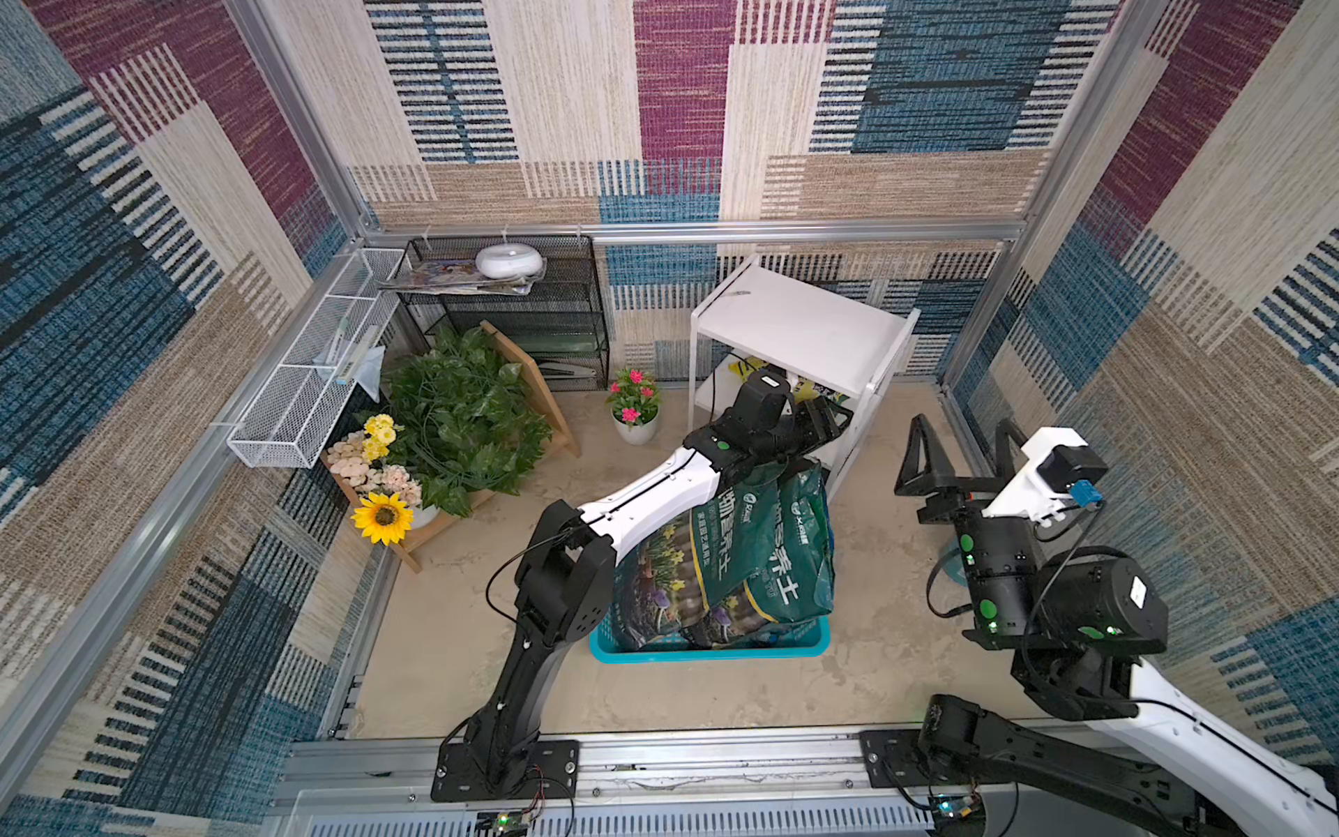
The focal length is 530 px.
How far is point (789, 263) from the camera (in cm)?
103.8
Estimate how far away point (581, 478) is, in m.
1.073
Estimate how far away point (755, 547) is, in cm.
67.7
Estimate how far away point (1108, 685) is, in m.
0.441
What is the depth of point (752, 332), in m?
0.820
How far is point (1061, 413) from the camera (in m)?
0.911
